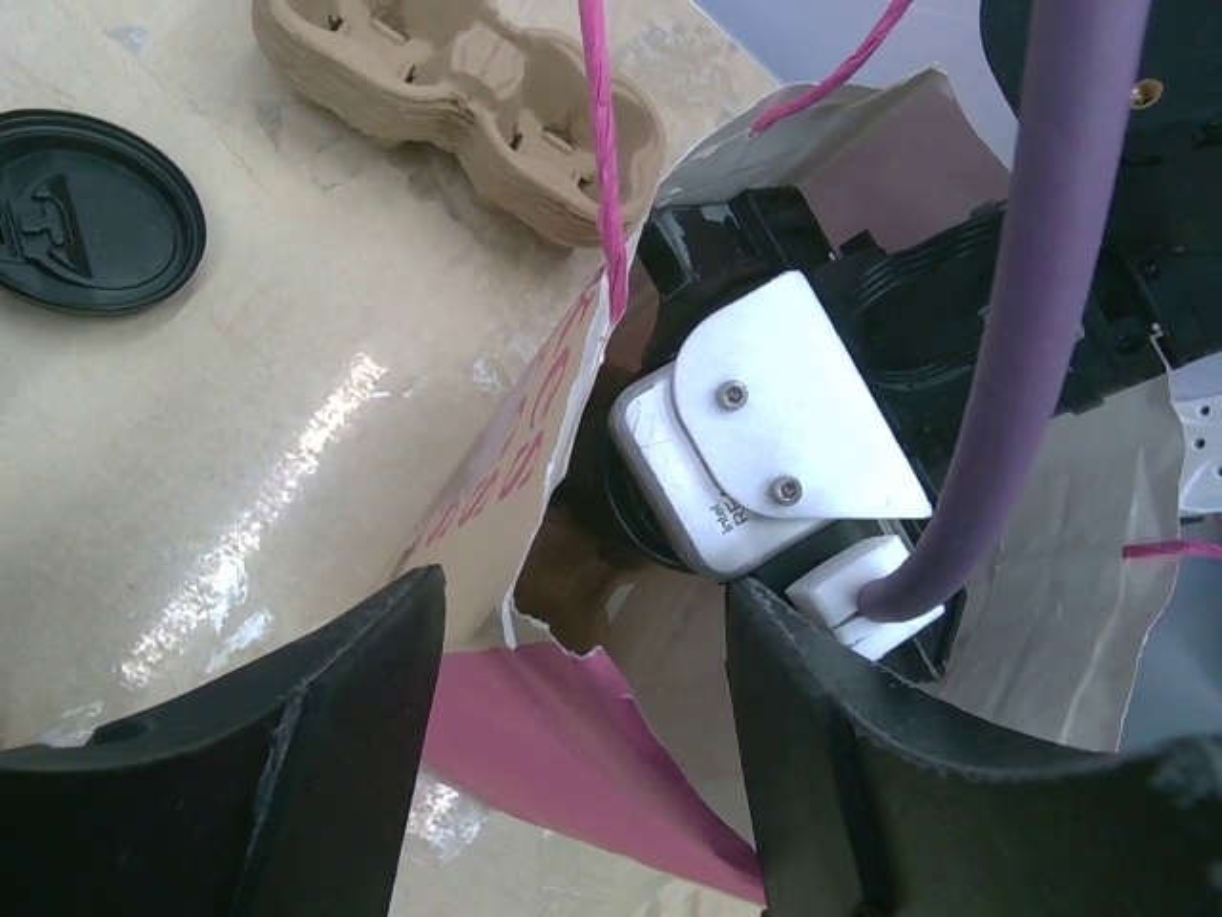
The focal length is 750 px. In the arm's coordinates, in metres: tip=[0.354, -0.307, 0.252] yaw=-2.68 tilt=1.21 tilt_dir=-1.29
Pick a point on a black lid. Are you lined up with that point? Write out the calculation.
Black lid: at (104, 230)
Where the gripper would land, going straight down: (382, 663)
Error right in the image: about -0.144 m
Error up in the image: about 0.180 m
Image right, in the arm's axes = (cos(yaw), sin(yaw)) = (cos(-2.68), sin(-2.68)) = (-0.895, -0.445)
Image up, in the arm's axes = (-sin(yaw), cos(yaw)) = (0.445, -0.895)
Move = error right * image right + error up * image up = -0.144 * (-0.895, -0.445) + 0.180 * (0.445, -0.895) = (0.209, -0.097) m
New position = tip + move = (0.354, -0.307) + (0.209, -0.097) = (0.563, -0.404) m
Length of the move = sqrt(0.209^2 + (-0.097)^2) = 0.230 m
Lined up (within 0.02 m)? 0.230 >= 0.02, so no
